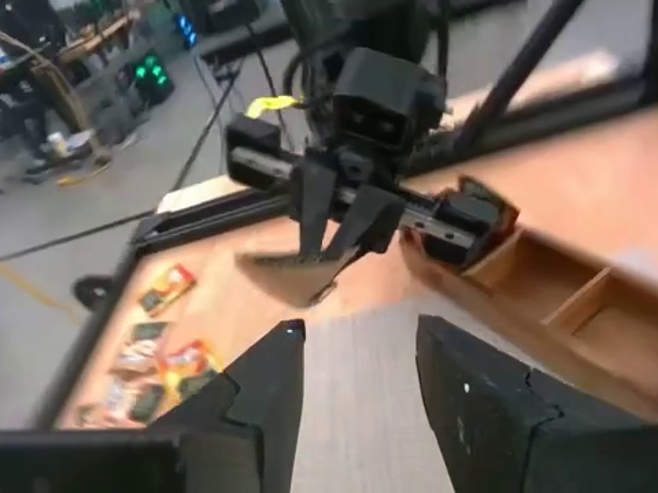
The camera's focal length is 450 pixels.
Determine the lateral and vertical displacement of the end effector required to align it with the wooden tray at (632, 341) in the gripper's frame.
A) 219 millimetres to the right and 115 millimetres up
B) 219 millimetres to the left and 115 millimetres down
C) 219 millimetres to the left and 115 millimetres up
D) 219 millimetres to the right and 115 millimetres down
D

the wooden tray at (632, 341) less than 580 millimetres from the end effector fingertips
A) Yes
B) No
A

